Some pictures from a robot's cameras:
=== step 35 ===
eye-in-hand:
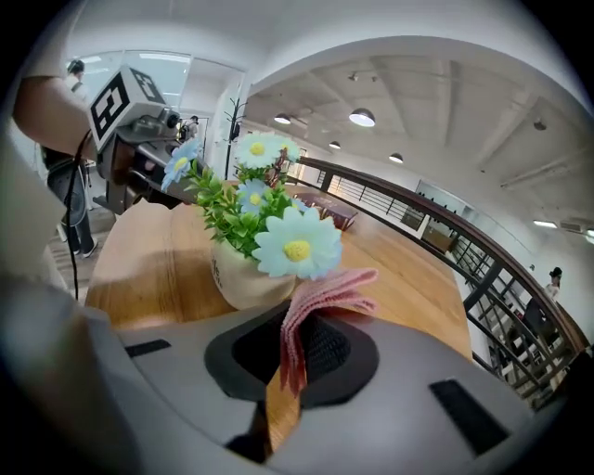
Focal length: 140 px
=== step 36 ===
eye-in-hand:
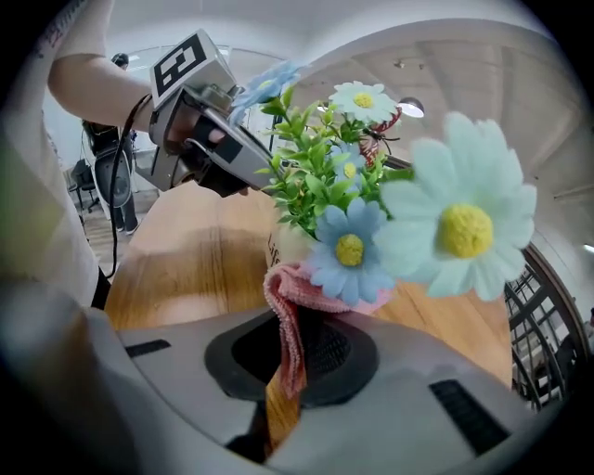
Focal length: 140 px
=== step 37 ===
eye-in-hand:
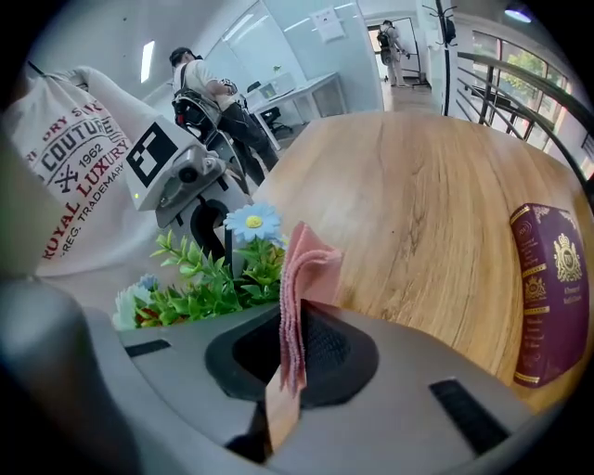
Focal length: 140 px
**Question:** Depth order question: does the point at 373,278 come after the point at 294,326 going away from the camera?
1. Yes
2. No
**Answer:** 1

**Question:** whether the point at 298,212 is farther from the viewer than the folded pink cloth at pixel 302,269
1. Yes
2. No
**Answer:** 1

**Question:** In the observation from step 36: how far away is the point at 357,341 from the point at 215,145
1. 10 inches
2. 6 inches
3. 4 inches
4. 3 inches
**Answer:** 2

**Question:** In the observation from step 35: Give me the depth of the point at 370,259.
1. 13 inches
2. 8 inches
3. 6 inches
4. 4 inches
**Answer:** 1

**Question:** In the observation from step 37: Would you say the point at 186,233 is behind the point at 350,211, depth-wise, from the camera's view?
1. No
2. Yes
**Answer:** 1

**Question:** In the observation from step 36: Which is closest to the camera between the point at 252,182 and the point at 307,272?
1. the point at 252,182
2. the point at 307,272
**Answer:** 2

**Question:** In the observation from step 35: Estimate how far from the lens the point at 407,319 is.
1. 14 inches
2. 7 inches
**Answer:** 2

